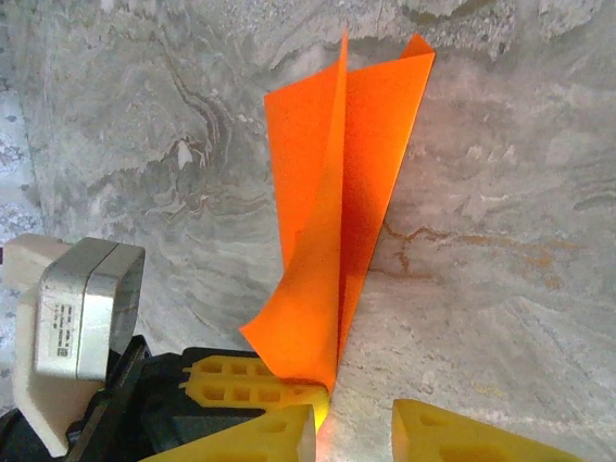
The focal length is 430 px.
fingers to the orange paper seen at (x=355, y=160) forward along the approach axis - 3.7in
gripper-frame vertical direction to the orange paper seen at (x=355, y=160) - up
